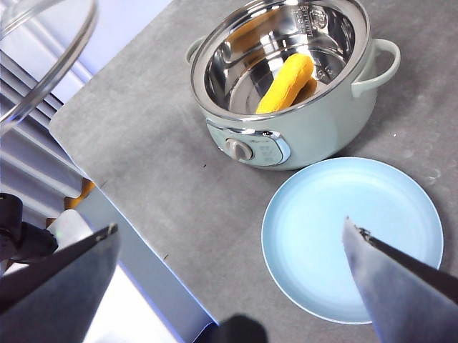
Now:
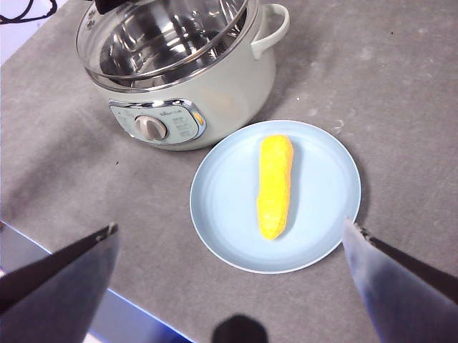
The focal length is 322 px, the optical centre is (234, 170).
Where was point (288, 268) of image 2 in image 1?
[344, 318]
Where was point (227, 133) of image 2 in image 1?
[310, 162]
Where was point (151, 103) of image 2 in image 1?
[242, 130]
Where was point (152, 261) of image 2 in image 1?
[220, 269]
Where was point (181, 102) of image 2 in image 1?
[270, 134]
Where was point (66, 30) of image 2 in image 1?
[179, 21]
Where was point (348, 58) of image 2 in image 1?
out of view
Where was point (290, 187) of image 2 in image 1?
hidden
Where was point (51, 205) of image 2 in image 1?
[146, 192]
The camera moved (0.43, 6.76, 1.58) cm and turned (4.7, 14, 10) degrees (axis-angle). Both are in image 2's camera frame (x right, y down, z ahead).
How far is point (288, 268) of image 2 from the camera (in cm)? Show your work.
Match in image 1: (344, 318)
Lens distortion: small
Corrected for the turn = (344, 318) rotated by (-4.7, -14, -10) degrees = (289, 326)
Shift in y = 326 - 268 = 58 px
Pixels from centre = 326 - 170 = 156 px
Depth = (focal length · move down - pixels from centre · move ahead) / shift = (322 · 6.76 - 156 · 1.58) / 58 = (2176.72 - 246.48) / 58 = 1930.24 / 58 = 33.3 cm
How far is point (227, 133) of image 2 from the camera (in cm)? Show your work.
Match in image 1: (310, 162)
Lens distortion: small
Corrected for the turn = (310, 162) rotated by (-4.7, -14, -10) degrees = (230, 182)
Shift in y = 182 - 133 = 49 px
Pixels from centre = 182 - 170 = 12 px
Depth = (focal length · move down - pixels from centre · move ahead) / shift = (322 · 6.76 - 12 · 1.58) / 49 = (2176.72 - 18.96) / 49 = 2157.76 / 49 = 44.0 cm
